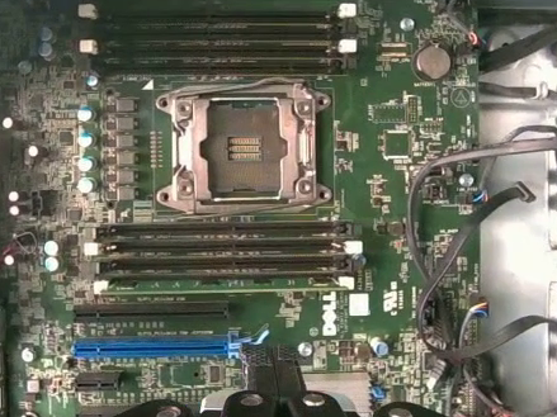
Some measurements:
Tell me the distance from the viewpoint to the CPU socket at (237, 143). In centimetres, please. 29.7 centimetres
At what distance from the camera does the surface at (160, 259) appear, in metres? 0.298 metres
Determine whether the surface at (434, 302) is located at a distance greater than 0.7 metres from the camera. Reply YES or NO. NO
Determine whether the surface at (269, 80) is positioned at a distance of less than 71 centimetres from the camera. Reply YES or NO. YES
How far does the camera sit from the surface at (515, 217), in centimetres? 33.5 centimetres
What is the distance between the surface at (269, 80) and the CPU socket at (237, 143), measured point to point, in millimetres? 42 millimetres
